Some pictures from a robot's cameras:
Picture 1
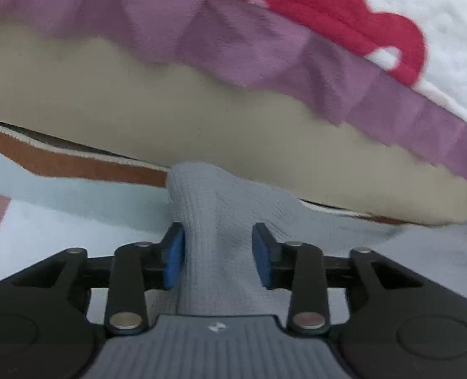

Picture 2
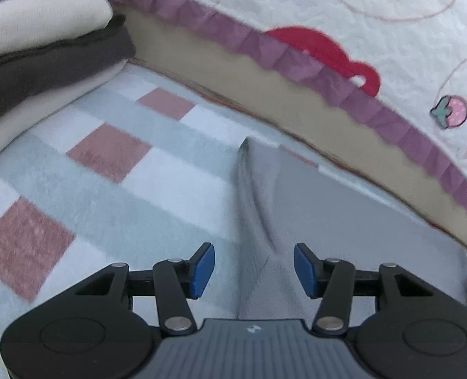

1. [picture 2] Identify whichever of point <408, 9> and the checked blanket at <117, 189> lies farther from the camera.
Point <408, 9> is deeper.
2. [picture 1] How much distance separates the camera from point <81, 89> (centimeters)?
Looks like 17.5 cm.
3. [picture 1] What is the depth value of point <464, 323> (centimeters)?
Looks like 5.3 cm.
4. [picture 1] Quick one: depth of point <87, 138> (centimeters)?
It's 19.8 cm away.
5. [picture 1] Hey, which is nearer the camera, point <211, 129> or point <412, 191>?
Point <211, 129>.
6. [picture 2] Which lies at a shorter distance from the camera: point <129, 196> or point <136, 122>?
Point <129, 196>, by the look of it.
